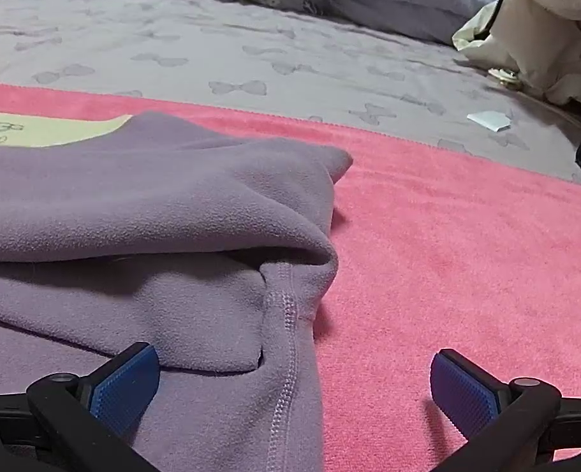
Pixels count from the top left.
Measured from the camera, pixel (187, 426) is 12.2cm away.
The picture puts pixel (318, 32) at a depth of 67.9cm.
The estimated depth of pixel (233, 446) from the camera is 12.0cm.
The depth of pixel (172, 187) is 17.0cm.
